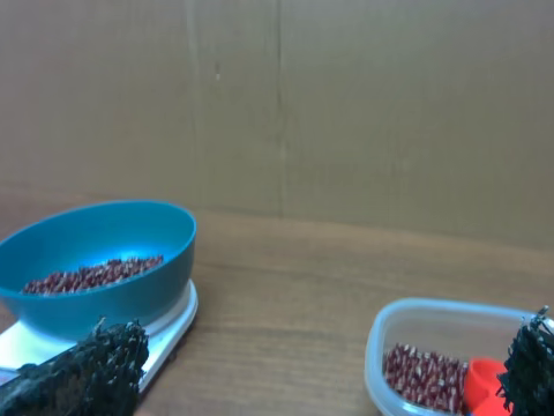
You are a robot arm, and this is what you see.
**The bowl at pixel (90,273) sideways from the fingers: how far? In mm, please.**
Maybe 251 millimetres left.

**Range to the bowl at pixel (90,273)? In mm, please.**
385 millimetres or so.

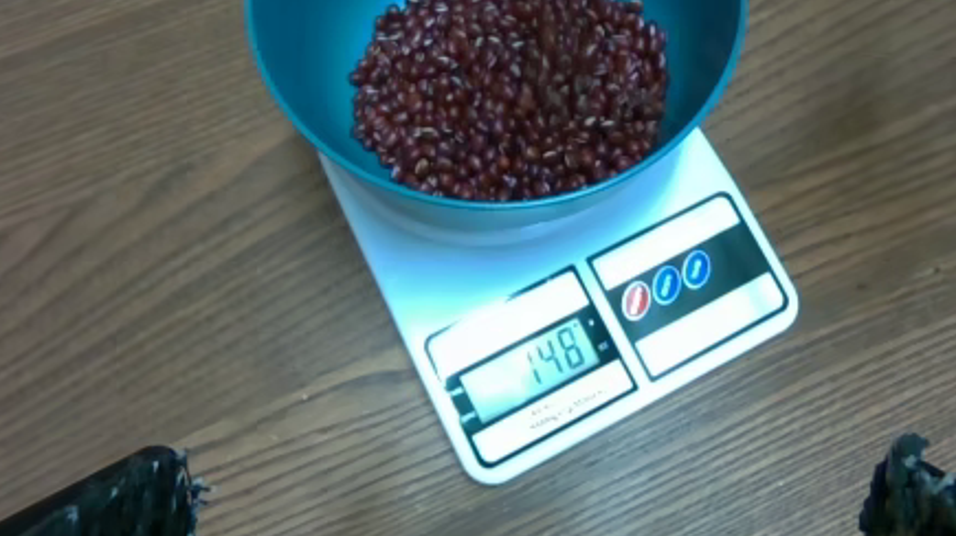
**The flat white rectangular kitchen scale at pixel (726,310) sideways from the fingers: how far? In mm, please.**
Maybe 77 millimetres right.

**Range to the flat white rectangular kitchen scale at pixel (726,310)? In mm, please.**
295 millimetres or so.

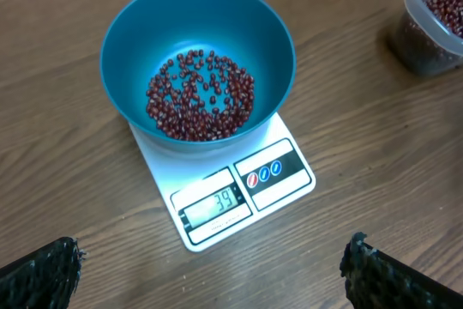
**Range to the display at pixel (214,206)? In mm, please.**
282 millimetres or so.

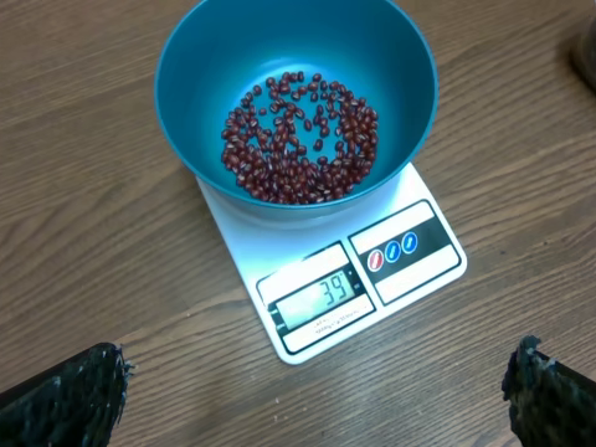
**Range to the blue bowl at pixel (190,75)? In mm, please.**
265 millimetres or so.

